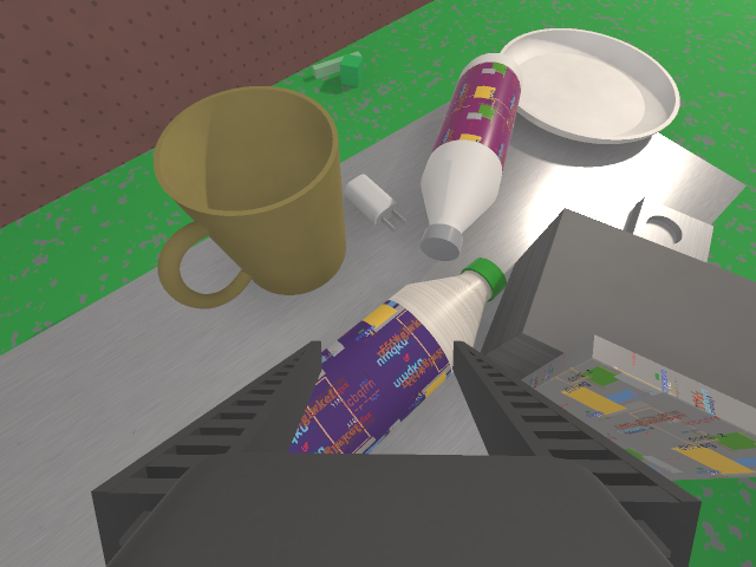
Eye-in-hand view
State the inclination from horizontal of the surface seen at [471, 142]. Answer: 3°.
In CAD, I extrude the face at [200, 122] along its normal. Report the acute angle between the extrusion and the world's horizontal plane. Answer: 2°.
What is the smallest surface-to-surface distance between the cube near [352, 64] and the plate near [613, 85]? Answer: 6 inches.
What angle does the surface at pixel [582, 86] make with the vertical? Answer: 90°.
